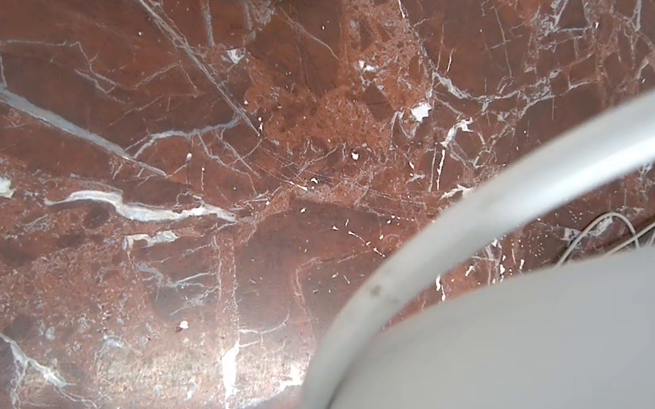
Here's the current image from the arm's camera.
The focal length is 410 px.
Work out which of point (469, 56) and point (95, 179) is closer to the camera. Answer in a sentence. The nearer to the camera, of point (469, 56) and point (95, 179), is point (95, 179).
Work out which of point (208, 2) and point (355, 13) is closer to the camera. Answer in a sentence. The nearer to the camera, of point (208, 2) and point (355, 13), is point (208, 2).
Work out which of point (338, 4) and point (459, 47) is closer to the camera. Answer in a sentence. The nearer to the camera, of point (338, 4) and point (459, 47), is point (338, 4).
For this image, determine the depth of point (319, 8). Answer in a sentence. Along the camera's viewing axis, point (319, 8) is 33.9 centimetres out.
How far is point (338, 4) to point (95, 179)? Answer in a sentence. The direct distance between point (338, 4) and point (95, 179) works out to 22.8 centimetres.
